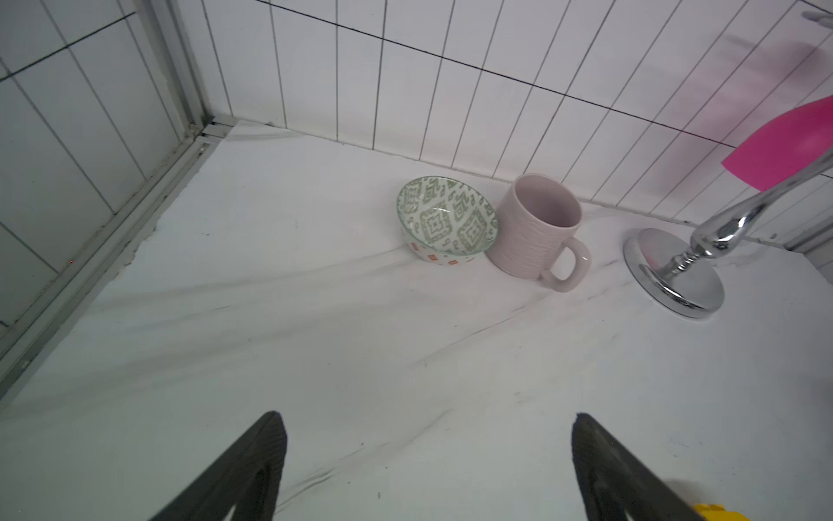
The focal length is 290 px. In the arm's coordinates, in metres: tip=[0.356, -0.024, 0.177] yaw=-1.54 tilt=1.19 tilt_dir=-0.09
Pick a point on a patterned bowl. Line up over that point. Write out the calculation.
Patterned bowl: pixel (447, 215)
Spot straight below the gripper: (373, 482)
Offset right in the image ≈ 0.056 m
Offset up in the image ≈ 0.246 m
Image right, in the arm's axes = (cos(yaw), sin(yaw)) = (cos(-1.54), sin(-1.54)) = (0.031, -1.000)
Image up, in the arm's axes = (-sin(yaw), cos(yaw)) = (1.000, 0.031)
Move = offset right · image right + offset up · image up = 0.056 · (0.031, -1.000) + 0.246 · (1.000, 0.031) = (0.248, -0.048) m
New position = tip + move = (0.356, -0.024) + (0.248, -0.048) = (0.604, -0.072) m
Distance to move = √(0.248² + (-0.048)²) = 0.253 m
Lined up before the move (within 0.02 m)? 0.253 ≥ 0.02, so no
